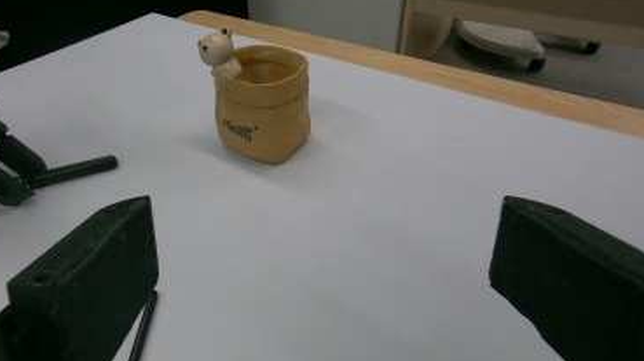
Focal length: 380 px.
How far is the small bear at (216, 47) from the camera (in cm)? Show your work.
Physical size ≈ 3.0 cm
Edge pixels: (212, 33), (223, 73)
Size in pixels = sqrt((223 - 212)^2 + (73 - 33)^2) = 41 px
Depth = focal length * physical size / size in pixels = 380 * 3.0 / 41 = 27.8 cm
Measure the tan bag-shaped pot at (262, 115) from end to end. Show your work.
Physical size ≈ 10.2 cm
Edge pixels: (262, 46), (262, 161)
Size in pixels = 161 - 46 = 115 px
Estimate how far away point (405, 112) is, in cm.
38.2
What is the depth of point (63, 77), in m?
0.484
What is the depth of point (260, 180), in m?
0.316
